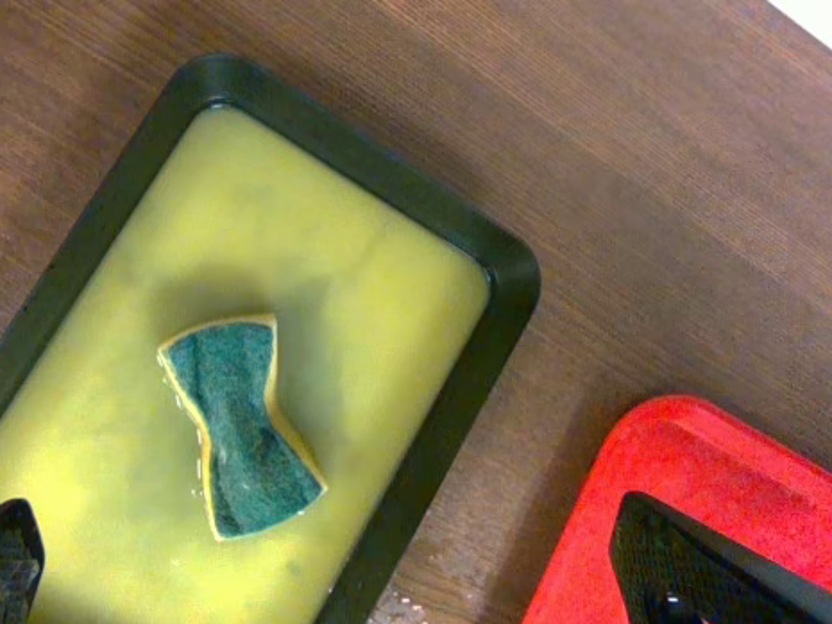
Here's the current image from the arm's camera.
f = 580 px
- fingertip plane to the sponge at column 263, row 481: 122 mm
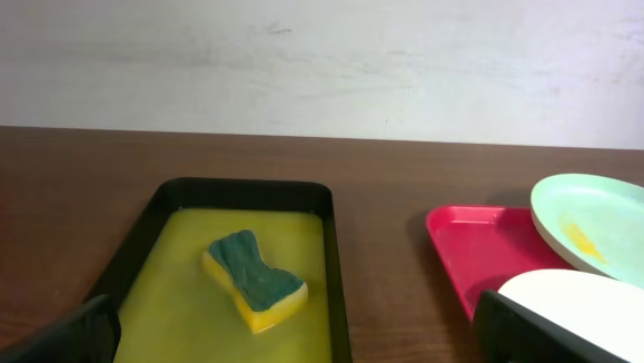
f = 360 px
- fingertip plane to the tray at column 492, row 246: 245 mm
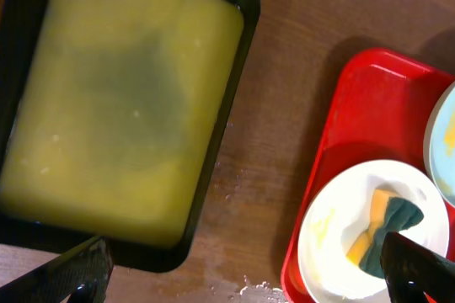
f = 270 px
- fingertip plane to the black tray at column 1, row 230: 108 mm
